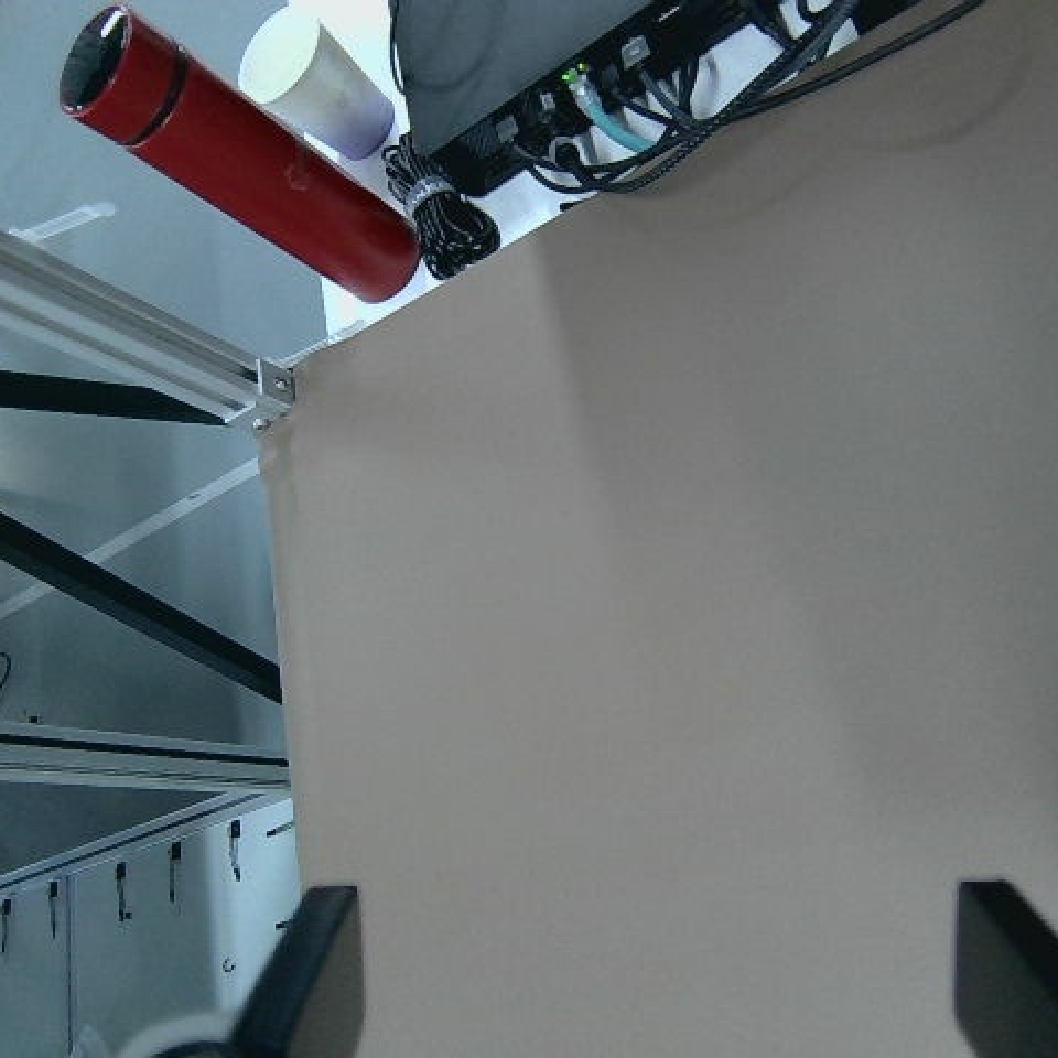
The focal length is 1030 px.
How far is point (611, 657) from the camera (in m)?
0.46
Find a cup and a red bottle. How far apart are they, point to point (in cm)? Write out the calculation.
Cup: pixel (300, 76), depth ≈ 67.1 cm
Red bottle: pixel (135, 87), depth ≈ 52.2 cm
Offset in the image plane ≈ 8.5 cm
Depth offset = 67.1 - 52.2 = 14.9 cm
Total distance = sqrt(offset in the image plane^2 + depth offset^2) = sqrt(8.5^2 + 14.9^2) = 17.2 cm
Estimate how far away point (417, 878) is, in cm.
48.4
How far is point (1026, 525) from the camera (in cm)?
39.1
